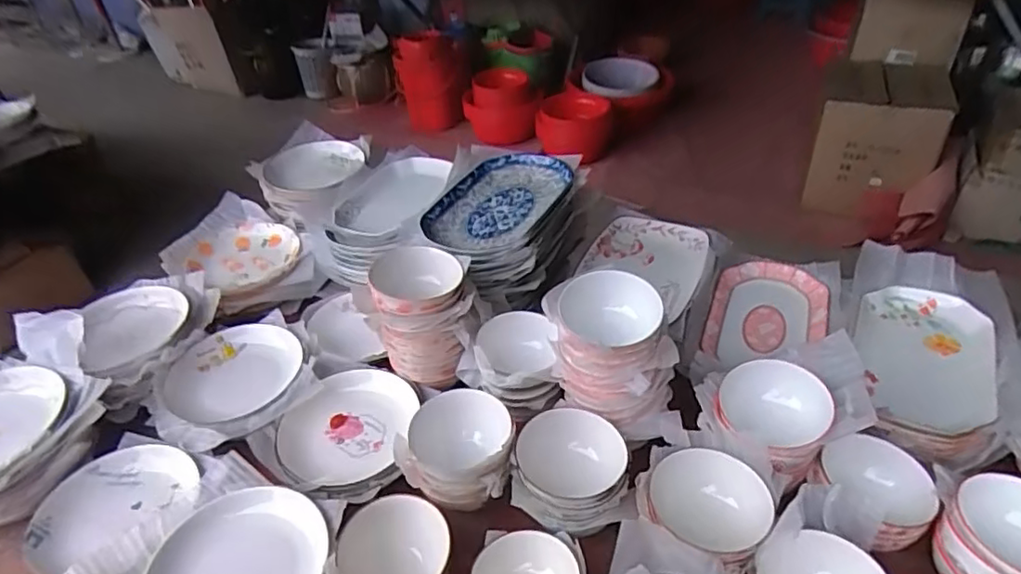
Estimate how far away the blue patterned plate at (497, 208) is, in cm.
109.3
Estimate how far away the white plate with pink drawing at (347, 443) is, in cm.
88.3
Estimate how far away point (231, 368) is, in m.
0.95
